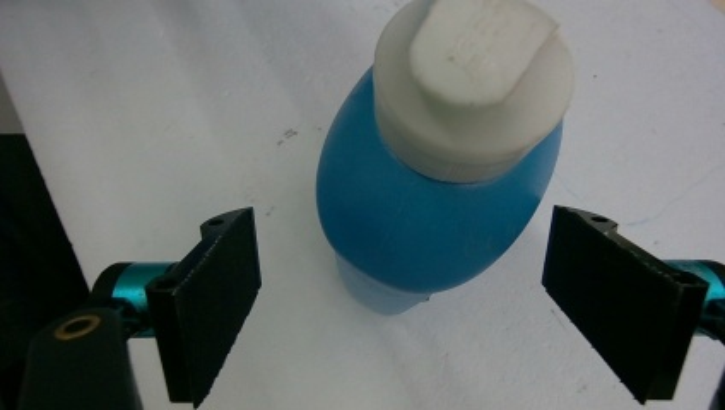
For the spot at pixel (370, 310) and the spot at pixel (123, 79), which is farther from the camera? spot at pixel (123, 79)
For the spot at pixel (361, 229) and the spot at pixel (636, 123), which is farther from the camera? spot at pixel (636, 123)
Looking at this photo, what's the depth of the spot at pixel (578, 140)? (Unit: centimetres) 26.2
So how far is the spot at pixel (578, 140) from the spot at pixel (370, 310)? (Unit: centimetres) 18.8
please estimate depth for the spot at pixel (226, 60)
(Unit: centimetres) 28.6
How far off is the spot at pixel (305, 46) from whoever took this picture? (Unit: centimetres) 28.9
